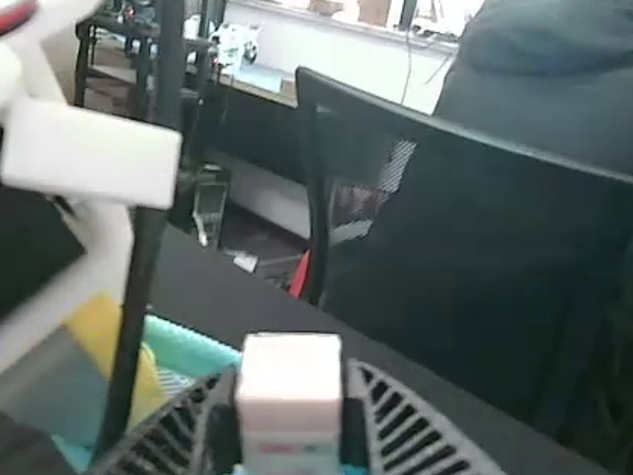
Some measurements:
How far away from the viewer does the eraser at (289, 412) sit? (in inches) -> 4.5 in
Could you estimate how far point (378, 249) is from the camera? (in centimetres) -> 84.2 cm
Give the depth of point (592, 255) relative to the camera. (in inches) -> 28.3 in
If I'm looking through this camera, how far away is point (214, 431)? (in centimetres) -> 11.3 cm
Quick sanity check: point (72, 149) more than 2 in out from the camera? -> Yes
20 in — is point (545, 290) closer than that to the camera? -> No
